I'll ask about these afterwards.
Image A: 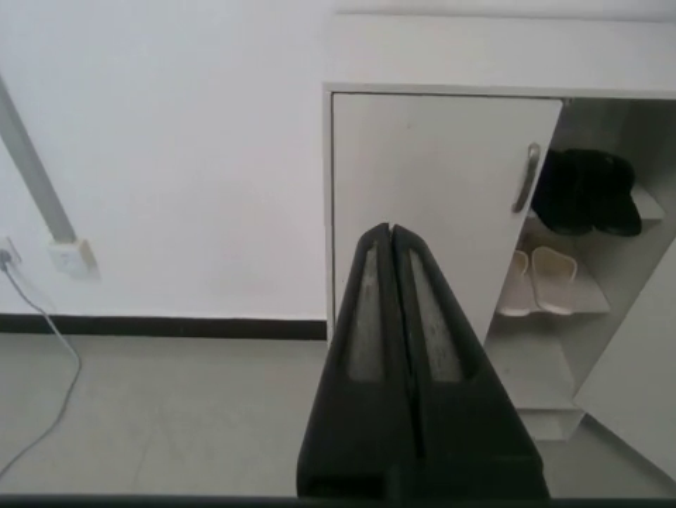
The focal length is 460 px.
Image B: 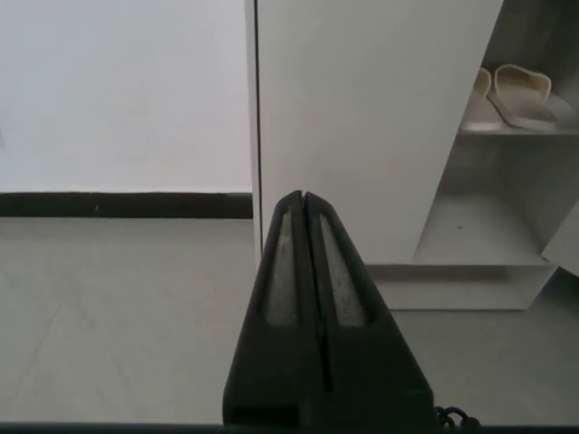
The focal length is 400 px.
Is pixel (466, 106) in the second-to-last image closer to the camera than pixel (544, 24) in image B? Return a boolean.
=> true
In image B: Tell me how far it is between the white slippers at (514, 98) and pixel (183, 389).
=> 0.620 meters
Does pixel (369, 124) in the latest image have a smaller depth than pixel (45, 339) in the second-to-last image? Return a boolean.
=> true
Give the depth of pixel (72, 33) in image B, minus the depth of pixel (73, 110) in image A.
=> -0.131 meters
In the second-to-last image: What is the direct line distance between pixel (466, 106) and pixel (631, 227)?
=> 0.298 meters
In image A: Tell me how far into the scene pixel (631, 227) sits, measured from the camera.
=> 0.568 meters
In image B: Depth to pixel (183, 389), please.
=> 0.570 meters
